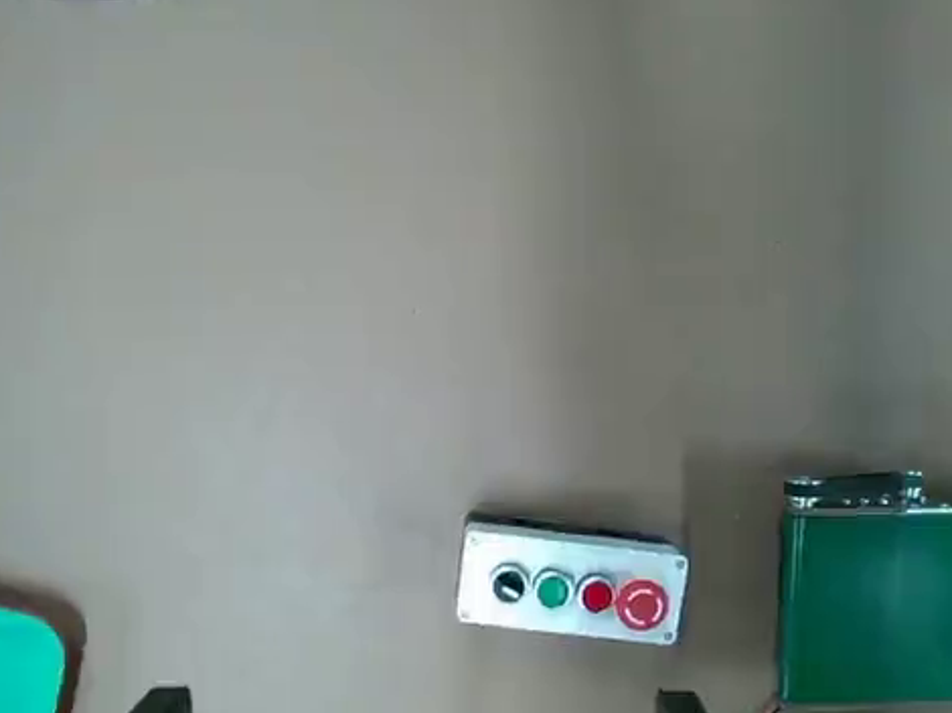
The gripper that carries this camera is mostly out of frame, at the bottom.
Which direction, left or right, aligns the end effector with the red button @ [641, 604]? right
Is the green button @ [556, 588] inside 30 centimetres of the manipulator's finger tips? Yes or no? no
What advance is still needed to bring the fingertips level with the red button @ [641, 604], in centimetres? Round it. 41 centimetres
